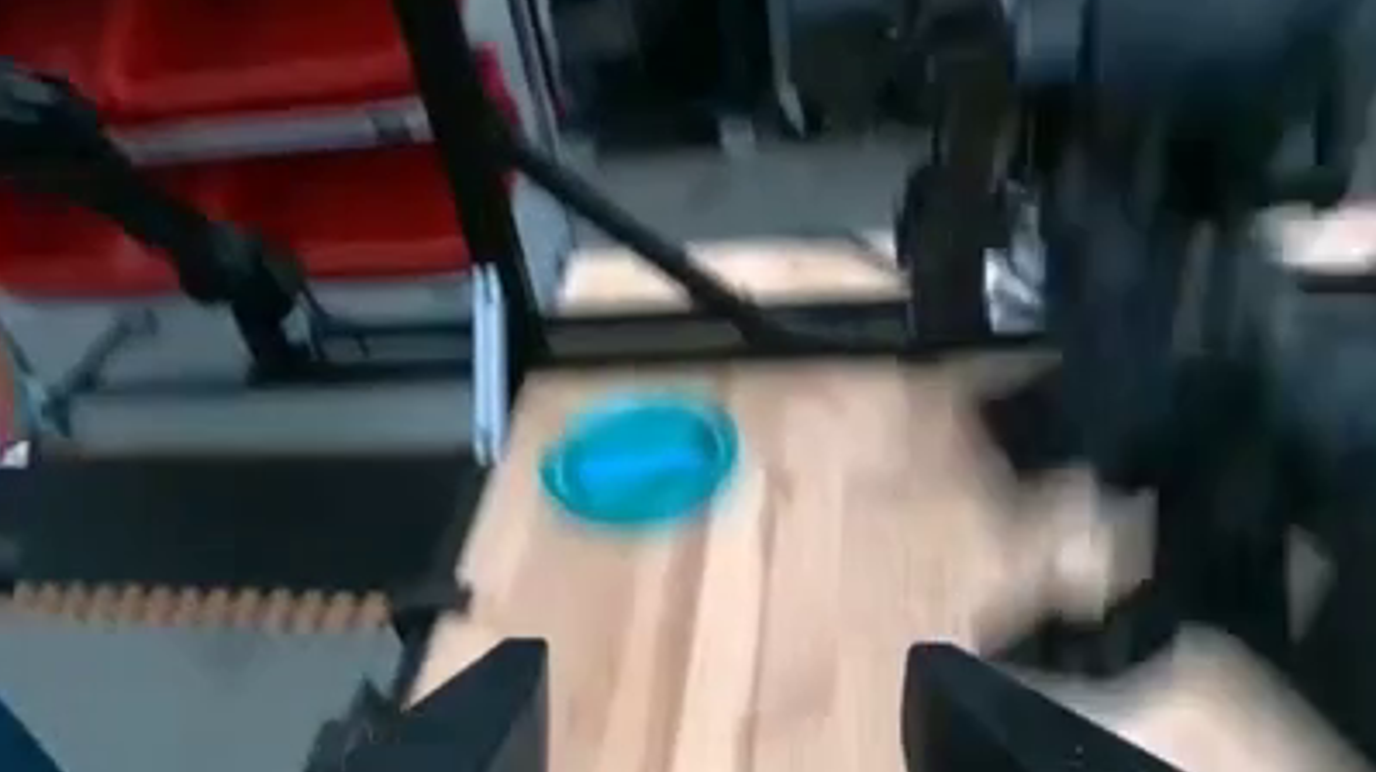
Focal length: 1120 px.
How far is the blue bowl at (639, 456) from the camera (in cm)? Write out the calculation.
Actual size ≈ 15.5 cm
Edge pixels: (543, 460), (736, 460)
Apparent size = 736 - 543 = 193 px
Distance = focal length · actual size / apparent size = 1120 · 15.5 / 193 = 89.9 cm
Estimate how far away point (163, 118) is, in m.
1.950
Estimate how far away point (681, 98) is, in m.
3.107
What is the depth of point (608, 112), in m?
3.152
